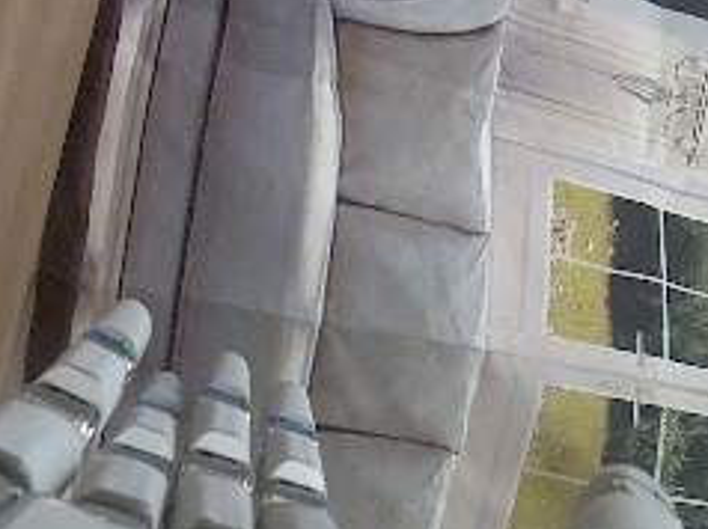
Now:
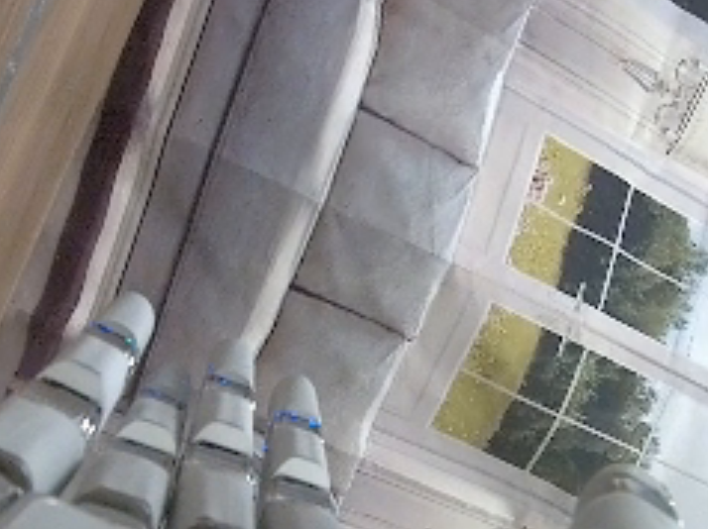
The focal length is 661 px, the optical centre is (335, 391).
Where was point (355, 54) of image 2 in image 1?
[319, 145]
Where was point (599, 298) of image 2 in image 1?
[662, 345]
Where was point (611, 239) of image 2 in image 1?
[655, 274]
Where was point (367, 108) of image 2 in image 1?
[347, 200]
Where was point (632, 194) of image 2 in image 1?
[663, 219]
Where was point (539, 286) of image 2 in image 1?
[592, 350]
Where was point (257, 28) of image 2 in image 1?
[201, 143]
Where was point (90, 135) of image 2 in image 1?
[27, 313]
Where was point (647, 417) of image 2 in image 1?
out of view
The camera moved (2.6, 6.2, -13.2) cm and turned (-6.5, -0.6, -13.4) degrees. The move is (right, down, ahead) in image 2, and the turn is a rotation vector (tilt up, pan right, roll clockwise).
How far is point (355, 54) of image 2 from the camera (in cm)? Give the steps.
Same point in image 1: (319, 145)
Lens distortion: small, but non-square pixels can throw off triangulation
Depth by eye ~ 68.8 cm
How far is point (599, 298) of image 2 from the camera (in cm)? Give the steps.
Same point in image 1: (662, 345)
Lens distortion: small, but non-square pixels can throw off triangulation
Depth by eye ~ 76.5 cm
